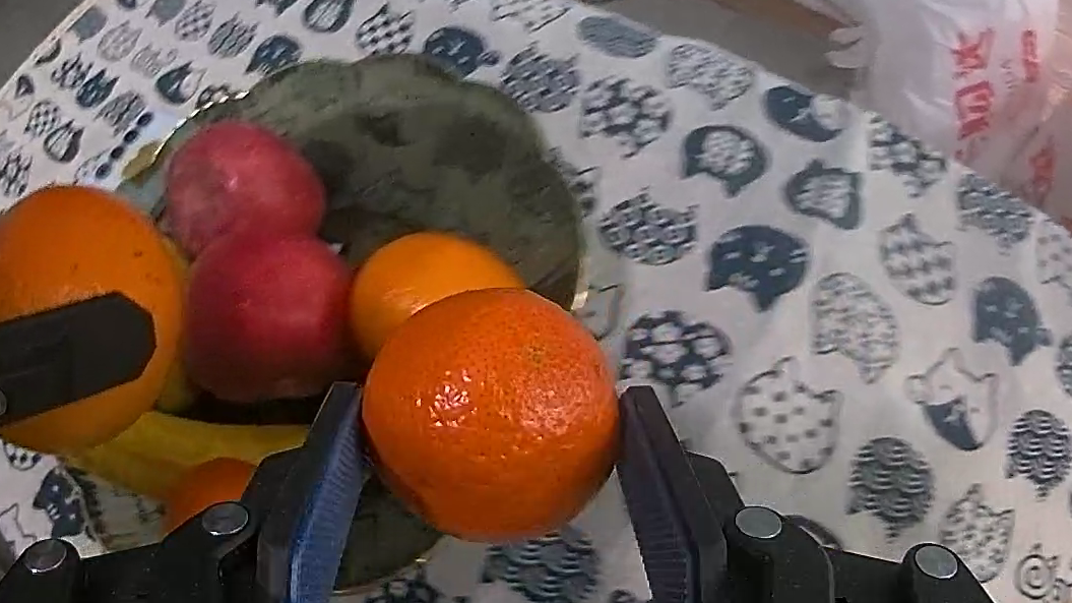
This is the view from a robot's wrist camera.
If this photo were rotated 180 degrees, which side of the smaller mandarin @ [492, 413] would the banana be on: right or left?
Right
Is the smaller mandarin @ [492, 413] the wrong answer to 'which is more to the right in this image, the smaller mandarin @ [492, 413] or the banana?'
No
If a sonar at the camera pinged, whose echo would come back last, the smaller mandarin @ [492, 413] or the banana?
The banana
